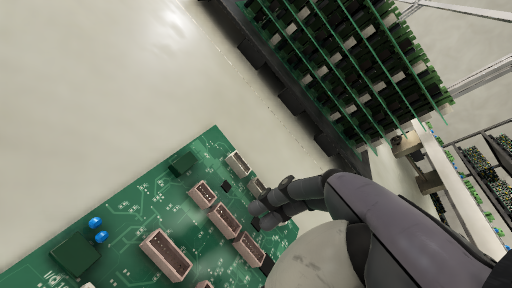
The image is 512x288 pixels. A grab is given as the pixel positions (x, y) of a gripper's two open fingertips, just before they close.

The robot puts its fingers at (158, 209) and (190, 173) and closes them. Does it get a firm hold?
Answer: No

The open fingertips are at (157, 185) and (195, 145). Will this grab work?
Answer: Yes

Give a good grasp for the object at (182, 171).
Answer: [[162, 193], [197, 143]]

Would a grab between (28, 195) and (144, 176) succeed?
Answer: No

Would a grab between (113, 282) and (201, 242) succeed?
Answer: Yes

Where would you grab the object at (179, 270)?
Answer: [[139, 284], [182, 233]]

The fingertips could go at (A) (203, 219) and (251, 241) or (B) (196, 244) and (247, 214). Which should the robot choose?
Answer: B

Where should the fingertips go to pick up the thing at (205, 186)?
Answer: [[213, 244], [236, 210]]

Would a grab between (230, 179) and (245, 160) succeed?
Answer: Yes

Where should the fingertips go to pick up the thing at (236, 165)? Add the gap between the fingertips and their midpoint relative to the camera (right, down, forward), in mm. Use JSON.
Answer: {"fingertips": [[226, 176], [243, 156]], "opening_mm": 33, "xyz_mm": [-18, 19, 205]}

